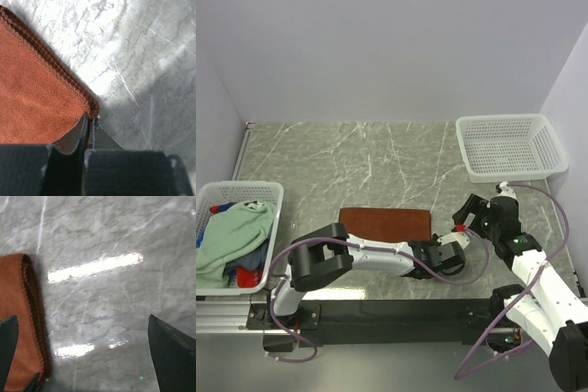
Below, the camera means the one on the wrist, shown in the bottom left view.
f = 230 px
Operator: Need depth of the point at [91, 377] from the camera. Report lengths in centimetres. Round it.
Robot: 24 centimetres
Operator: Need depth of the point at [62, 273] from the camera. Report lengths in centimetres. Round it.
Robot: 25 centimetres
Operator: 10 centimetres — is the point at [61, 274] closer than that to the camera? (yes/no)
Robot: No
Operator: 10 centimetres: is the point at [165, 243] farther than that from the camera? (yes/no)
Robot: Yes
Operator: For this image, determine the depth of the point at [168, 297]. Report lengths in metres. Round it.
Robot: 0.20 metres
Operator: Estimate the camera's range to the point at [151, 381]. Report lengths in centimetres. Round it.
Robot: 21 centimetres
